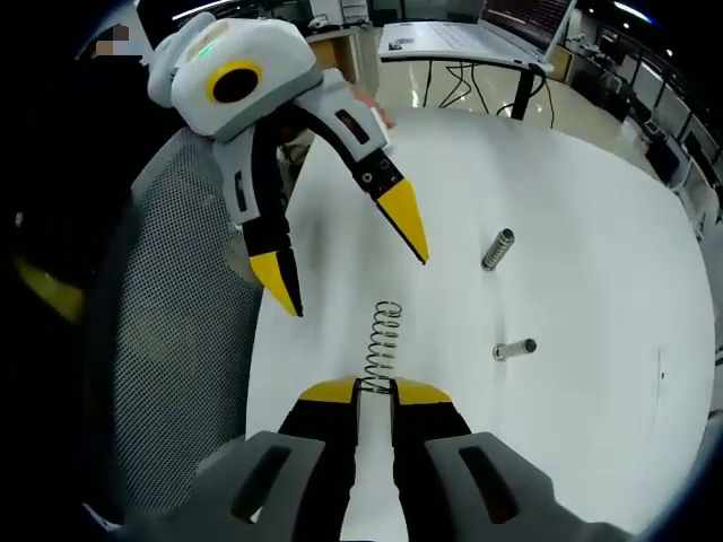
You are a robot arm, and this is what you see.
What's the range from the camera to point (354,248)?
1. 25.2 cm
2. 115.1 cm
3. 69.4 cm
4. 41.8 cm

1.

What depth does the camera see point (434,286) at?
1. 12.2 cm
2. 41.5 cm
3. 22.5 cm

3.

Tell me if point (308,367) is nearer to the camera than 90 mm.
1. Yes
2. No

2.

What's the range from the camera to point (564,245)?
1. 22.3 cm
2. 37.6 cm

1.

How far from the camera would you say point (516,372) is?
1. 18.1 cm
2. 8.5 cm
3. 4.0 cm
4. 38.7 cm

1.

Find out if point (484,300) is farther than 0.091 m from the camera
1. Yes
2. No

1.

